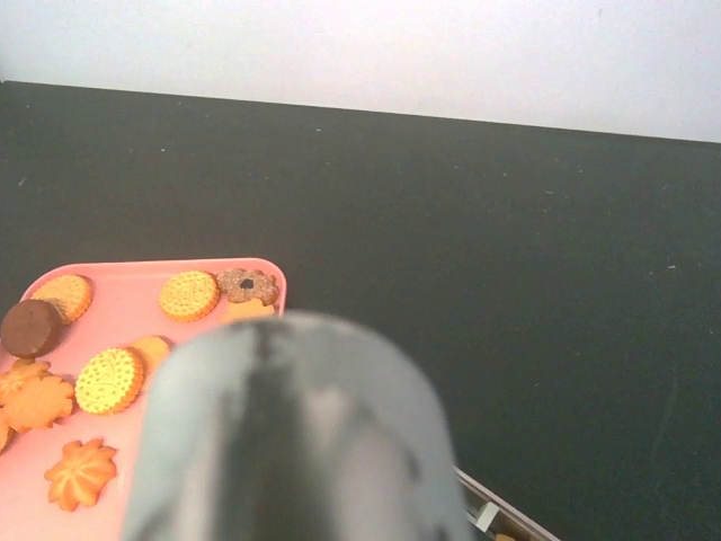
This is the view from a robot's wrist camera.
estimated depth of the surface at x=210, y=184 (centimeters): 48.9
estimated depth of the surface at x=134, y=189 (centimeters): 49.1
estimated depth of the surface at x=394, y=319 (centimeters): 37.0
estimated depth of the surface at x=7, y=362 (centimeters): 35.6
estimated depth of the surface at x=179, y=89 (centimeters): 63.6
